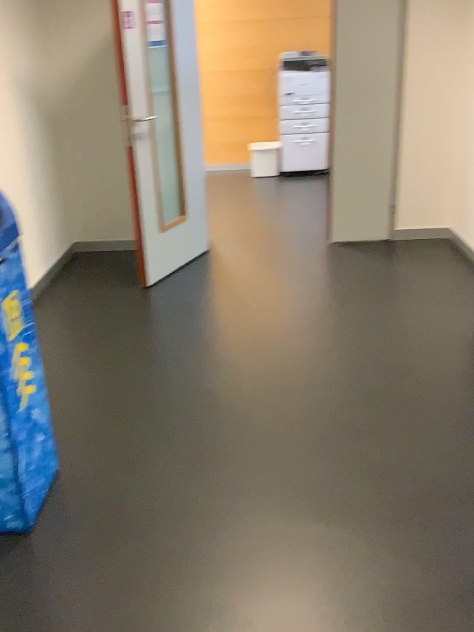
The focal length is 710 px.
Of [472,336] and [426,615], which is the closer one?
[426,615]

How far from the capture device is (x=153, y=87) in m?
4.49

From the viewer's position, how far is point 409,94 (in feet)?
15.8

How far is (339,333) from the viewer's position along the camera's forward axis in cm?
363

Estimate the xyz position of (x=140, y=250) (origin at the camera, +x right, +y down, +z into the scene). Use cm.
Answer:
(-59, -41, 434)

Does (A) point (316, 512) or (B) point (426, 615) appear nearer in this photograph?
(B) point (426, 615)

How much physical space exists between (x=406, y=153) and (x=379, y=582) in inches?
143

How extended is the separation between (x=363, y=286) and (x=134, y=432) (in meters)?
2.00

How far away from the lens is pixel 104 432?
2817 millimetres

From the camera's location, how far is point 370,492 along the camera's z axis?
92.9 inches

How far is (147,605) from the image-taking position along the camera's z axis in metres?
1.91

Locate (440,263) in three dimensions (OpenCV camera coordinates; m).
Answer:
(1.31, -0.34, 4.61)

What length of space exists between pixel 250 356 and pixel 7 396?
1.45m

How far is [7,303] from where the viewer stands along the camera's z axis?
219cm

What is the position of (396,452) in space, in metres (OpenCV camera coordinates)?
(0.58, 0.50, 2.57)

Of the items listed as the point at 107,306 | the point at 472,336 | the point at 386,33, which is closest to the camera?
the point at 472,336

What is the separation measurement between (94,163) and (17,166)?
73cm

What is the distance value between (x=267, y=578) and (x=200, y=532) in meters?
0.30

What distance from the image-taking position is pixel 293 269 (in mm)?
4694

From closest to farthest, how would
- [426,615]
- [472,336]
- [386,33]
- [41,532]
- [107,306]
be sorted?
1. [426,615]
2. [41,532]
3. [472,336]
4. [107,306]
5. [386,33]

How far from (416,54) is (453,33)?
1.34 feet

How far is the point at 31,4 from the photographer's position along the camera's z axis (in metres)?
4.60

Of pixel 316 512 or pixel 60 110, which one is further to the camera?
pixel 60 110
